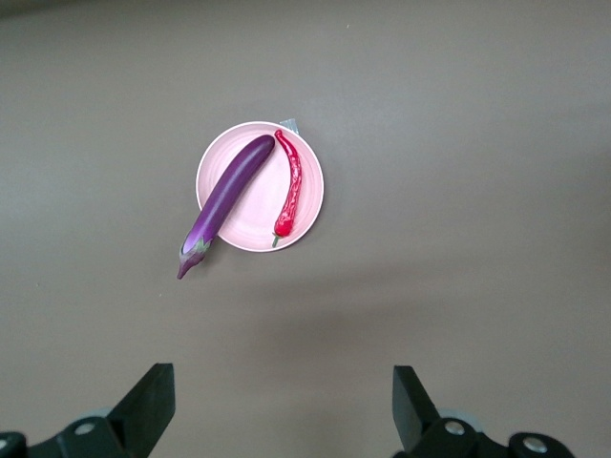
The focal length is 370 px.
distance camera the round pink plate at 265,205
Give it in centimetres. Maybe 58.4 cm.
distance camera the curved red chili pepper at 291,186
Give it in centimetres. Maybe 56.5 cm.
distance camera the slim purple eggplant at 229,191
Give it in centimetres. Maybe 54.7 cm.
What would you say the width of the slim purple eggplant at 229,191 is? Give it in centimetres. Around 3.6 cm, I'd say.
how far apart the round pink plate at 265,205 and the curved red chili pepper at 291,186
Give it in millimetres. approx 53 mm
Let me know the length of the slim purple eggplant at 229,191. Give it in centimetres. Best guess, 23.2 cm.
